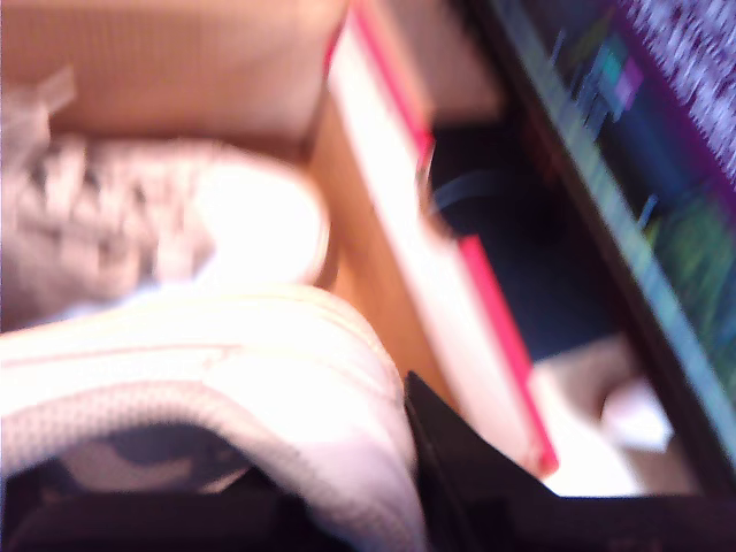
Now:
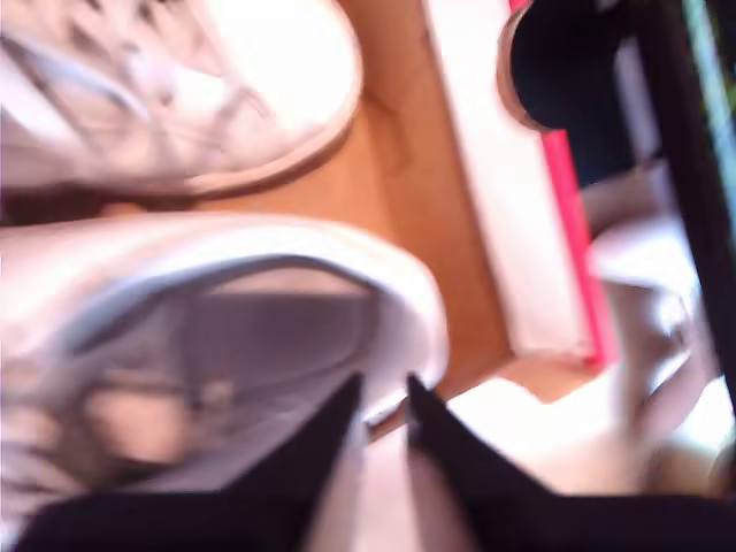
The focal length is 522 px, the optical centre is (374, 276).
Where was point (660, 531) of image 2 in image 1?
on the gripper
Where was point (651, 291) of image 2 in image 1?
hidden
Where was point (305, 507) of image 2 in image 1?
on the gripper
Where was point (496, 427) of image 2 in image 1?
out of view
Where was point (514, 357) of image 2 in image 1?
hidden
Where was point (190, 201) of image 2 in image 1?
hidden
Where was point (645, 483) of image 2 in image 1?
out of view
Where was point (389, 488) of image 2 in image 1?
out of view
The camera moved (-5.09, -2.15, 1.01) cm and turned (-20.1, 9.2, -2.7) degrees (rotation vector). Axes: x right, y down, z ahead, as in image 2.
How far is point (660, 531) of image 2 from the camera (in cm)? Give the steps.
Match in image 1: it moves with the camera, so can't triangulate
Estimated depth ~ 5.3 cm
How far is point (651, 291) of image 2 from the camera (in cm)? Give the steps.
Match in image 1: hidden, so can't triangulate
Estimated depth ~ 39.1 cm
